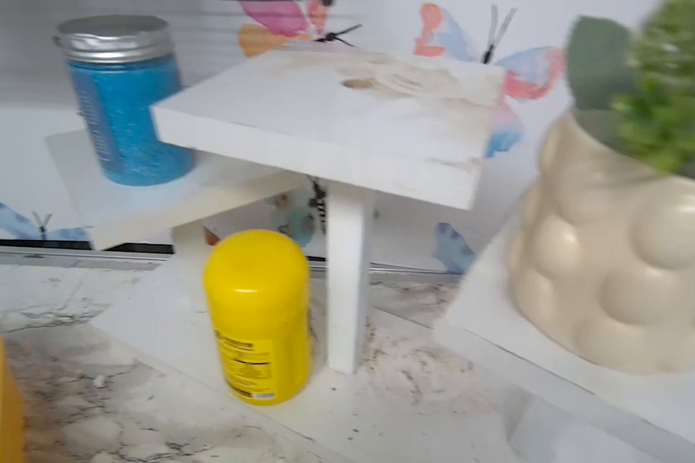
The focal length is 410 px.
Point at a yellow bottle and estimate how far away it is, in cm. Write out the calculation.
Pixel: (257, 265)
Edge pixels: (254, 229), (261, 405)
Apparent span = sqrt((261 - 254)**2 + (405 - 229)**2) = 176 px
True span ~ 12.4 cm
Depth = focal length * true span / apparent span = 410 * 12.4 / 176 = 28.9 cm
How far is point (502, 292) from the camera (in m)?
0.213
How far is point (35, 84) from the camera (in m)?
0.392
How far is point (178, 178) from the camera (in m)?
0.287
